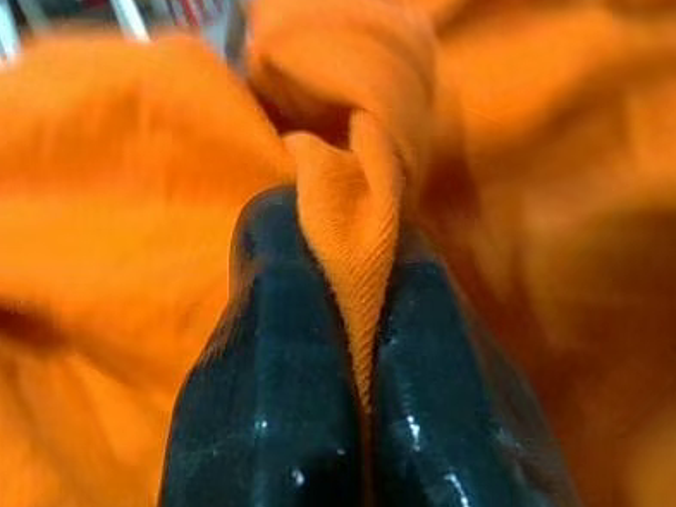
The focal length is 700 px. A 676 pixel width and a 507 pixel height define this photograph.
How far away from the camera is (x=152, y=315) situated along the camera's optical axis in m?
0.101

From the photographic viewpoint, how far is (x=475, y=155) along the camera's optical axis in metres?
0.113

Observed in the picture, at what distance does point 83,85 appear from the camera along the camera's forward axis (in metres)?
0.109

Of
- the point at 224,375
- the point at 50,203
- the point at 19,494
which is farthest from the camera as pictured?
the point at 50,203

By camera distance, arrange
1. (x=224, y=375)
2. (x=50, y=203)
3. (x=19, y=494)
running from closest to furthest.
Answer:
(x=224, y=375) → (x=19, y=494) → (x=50, y=203)

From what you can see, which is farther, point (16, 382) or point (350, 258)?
point (16, 382)

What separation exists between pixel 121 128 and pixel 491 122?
0.060 metres

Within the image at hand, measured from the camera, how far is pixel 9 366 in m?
0.104

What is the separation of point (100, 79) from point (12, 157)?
0.022 meters

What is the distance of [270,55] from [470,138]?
0.036m

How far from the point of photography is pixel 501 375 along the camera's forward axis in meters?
0.065

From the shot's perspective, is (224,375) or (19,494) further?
(19,494)

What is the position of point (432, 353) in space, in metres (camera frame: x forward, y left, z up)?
(0.065, -0.008, -0.009)

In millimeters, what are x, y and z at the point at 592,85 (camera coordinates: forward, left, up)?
(114, -41, 27)

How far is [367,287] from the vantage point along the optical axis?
69 mm

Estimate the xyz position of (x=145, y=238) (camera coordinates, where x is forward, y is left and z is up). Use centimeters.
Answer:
(10.7, 3.0, 0.2)

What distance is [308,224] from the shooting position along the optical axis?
0.073m

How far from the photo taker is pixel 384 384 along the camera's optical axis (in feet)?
0.210

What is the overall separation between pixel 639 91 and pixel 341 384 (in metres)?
0.080

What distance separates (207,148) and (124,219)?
2.0cm

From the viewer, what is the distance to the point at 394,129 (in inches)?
3.31

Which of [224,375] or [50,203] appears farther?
[50,203]
